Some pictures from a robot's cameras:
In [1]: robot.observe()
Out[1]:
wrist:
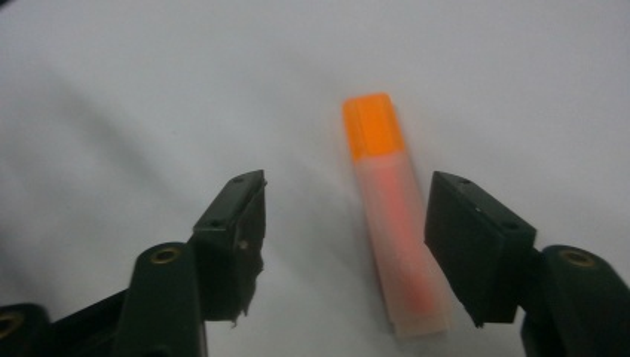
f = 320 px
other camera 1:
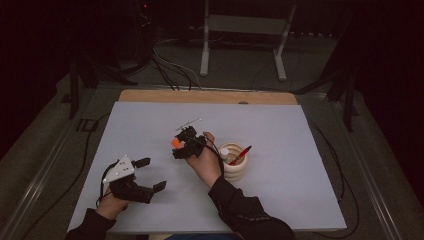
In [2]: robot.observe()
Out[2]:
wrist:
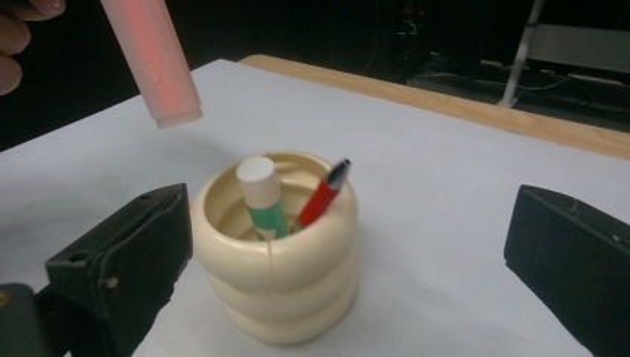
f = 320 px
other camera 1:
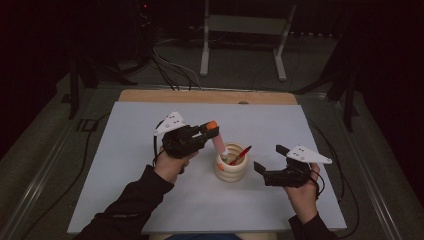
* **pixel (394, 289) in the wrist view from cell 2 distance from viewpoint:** 10 inches
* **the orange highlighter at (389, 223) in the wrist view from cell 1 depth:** 6 inches
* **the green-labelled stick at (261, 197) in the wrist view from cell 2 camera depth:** 8 inches
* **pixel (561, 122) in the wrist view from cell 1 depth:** 7 inches
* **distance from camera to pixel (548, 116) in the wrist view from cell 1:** 7 inches
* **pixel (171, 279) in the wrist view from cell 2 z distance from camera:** 3 inches
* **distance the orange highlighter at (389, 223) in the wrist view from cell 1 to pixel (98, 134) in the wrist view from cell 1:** 7 inches
